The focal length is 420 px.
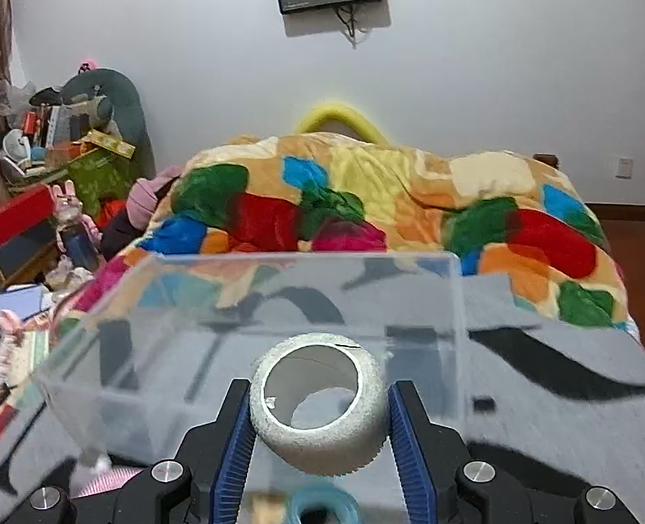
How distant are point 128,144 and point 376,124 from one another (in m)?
1.07

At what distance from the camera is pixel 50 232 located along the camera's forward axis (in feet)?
3.79

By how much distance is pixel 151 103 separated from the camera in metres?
1.73

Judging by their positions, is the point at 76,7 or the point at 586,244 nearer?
the point at 586,244

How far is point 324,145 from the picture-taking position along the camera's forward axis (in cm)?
90.8

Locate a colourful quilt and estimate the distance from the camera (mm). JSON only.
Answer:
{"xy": [381, 202], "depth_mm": 838}

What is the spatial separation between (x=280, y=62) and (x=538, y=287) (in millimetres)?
1433

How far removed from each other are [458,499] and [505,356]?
244 millimetres

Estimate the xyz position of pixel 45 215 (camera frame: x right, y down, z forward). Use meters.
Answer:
(-0.861, -0.160, 1.086)

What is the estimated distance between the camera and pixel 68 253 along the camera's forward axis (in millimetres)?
1075

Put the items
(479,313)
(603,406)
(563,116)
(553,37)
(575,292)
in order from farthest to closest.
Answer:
(563,116), (553,37), (575,292), (479,313), (603,406)

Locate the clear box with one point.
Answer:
(260, 329)

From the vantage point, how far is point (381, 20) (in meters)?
1.41

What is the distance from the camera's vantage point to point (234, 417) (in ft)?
0.31

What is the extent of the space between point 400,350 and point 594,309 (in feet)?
1.18

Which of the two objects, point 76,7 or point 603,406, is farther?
point 76,7

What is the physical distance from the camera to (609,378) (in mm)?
238

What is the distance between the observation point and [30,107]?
1.60 meters

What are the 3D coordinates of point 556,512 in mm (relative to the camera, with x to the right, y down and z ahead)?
(47, 48, 61)

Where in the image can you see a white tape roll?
(320,417)
